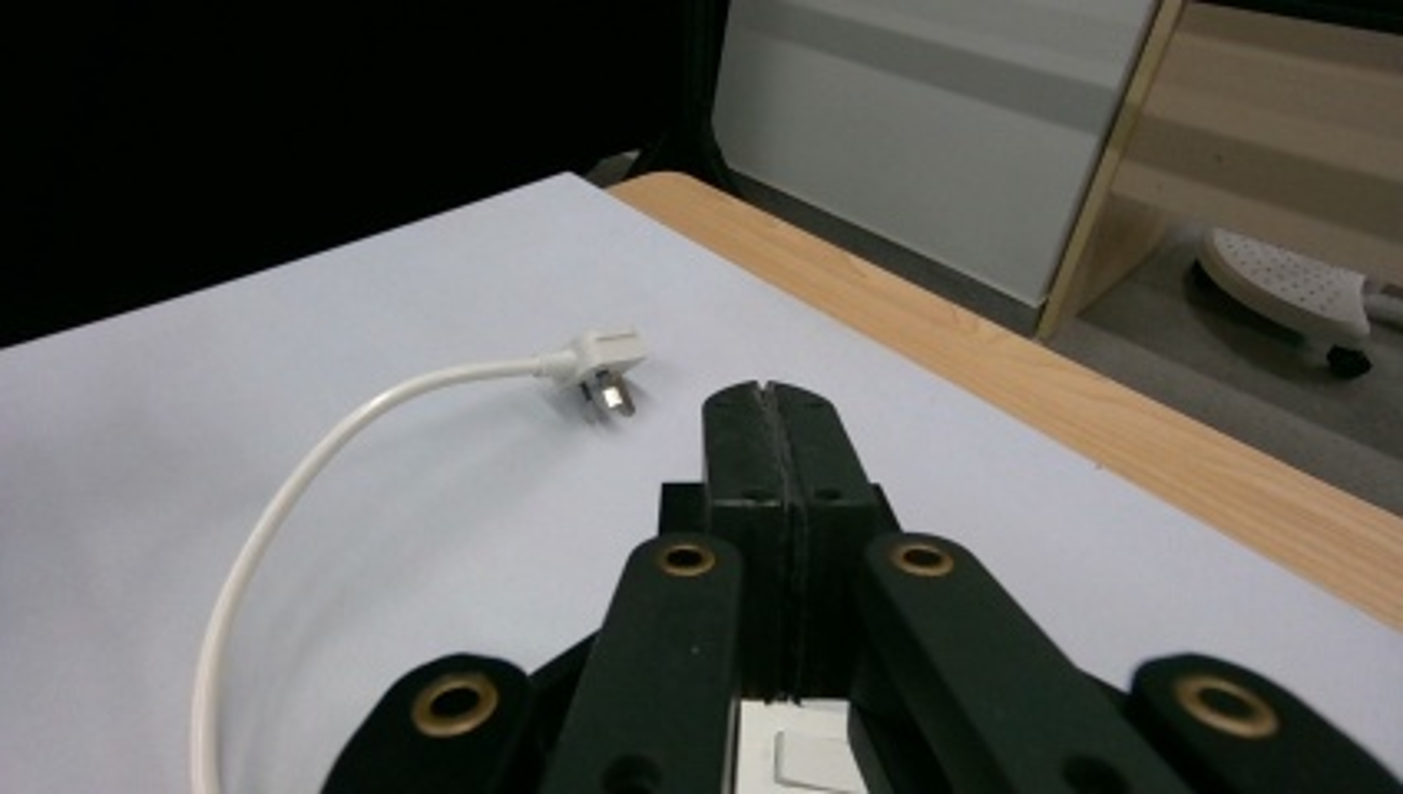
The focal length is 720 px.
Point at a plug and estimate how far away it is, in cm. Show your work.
Pixel: (600, 355)
Opposite edges: (547, 358), (622, 372)
Size in the image = √((622 - 547)² + (372 - 358)²) = 76 px
Real size ≈ 3.5 cm
Distance from the camera = focal length · real size / size in the image = 720 · 3.5 / 76 = 33.2 cm
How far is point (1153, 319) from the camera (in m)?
1.556
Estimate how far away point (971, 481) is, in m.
0.305
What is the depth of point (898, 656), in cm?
6.2
